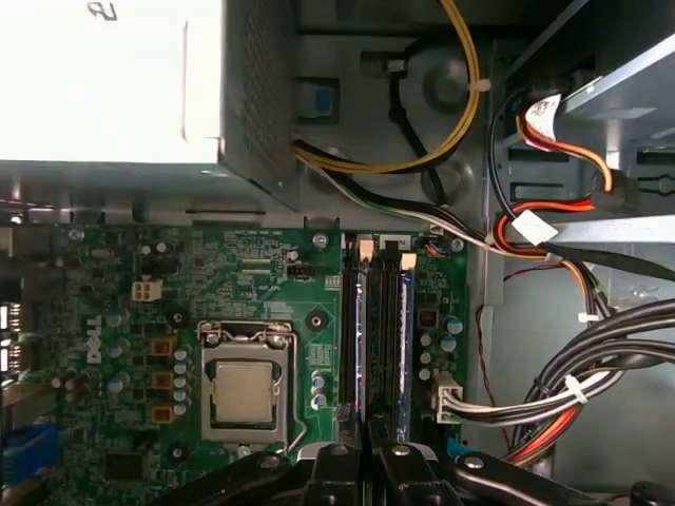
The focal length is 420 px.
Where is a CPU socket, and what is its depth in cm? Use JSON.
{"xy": [244, 392], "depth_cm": 22.0}
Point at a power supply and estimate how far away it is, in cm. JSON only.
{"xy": [127, 84], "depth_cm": 8.1}
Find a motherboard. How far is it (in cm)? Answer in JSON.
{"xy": [211, 306], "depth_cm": 22.5}
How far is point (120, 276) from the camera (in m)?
0.23
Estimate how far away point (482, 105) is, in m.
0.23
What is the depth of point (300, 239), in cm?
22.4
